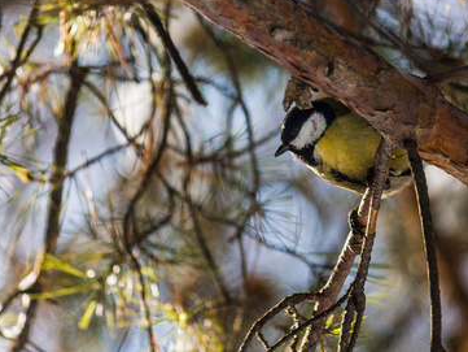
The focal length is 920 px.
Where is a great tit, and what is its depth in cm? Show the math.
Location: (340, 147)
Edges: (285, 117), (409, 182)
Apparent size = √((409 - 285)² + (182 - 117)²) = 140 px
Actual size ≈ 8.8 cm
Distance = focal length × actual size / apparent size = 920 × 8.8 / 140 = 57.8 cm
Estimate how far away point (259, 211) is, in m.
0.642
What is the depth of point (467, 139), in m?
0.482
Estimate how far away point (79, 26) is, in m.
0.613
